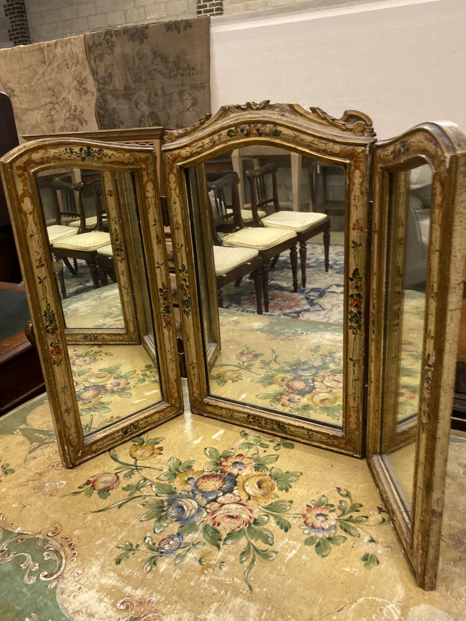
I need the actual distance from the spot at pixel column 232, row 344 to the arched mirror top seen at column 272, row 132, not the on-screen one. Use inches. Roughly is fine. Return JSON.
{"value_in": 18}
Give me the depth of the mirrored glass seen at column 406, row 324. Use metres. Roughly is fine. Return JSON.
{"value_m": 1.06}
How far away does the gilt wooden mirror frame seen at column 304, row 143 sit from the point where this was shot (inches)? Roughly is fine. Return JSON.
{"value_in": 44}
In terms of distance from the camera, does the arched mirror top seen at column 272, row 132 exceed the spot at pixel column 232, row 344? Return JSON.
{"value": false}
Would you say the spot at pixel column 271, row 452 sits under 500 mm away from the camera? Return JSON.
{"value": false}
